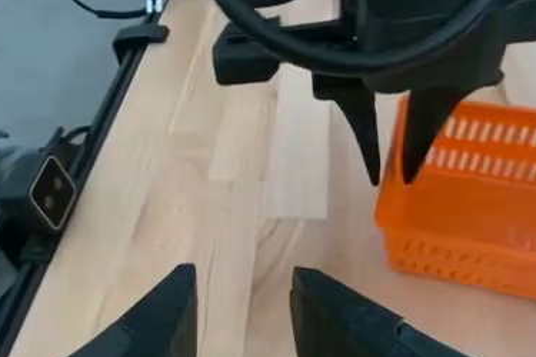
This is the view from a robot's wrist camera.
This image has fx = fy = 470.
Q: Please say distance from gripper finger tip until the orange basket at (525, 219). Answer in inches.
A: My estimate: 11 inches.
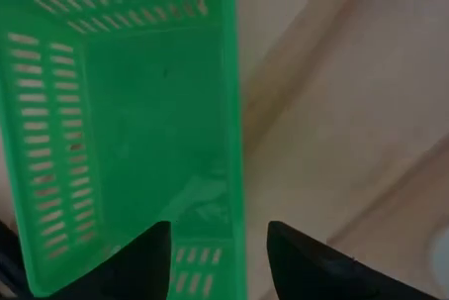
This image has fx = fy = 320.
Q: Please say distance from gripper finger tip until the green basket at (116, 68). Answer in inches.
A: My estimate: 5 inches.
